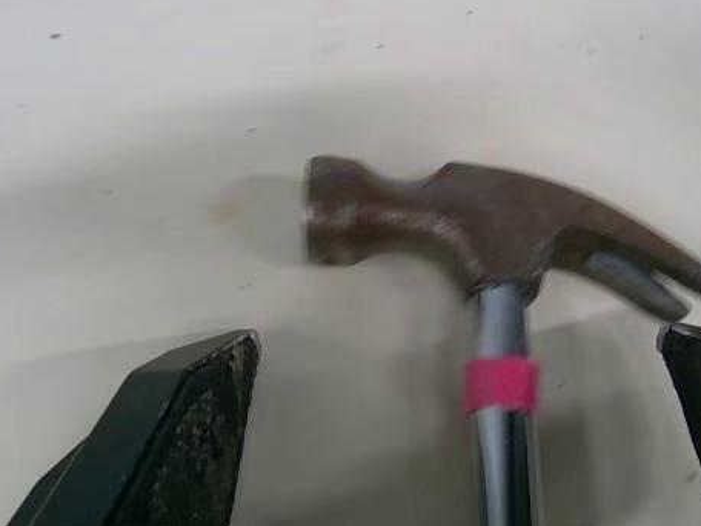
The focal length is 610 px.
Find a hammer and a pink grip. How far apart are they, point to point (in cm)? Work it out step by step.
Hammer: pixel (498, 225), depth ~ 10.5 cm
Pink grip: pixel (504, 382), depth ~ 9.2 cm
Gap in the image plane ~ 2.5 cm
Depth gap = 10.5 - 9.2 = 1.3 cm
Total distance = sqrt(gap in the image plane**2 + depth gap**2) = sqrt(2.5**2 + 1.3**2) = 2.8 cm
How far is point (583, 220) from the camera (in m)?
0.11
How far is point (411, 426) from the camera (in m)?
0.11
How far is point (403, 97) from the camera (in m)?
0.14
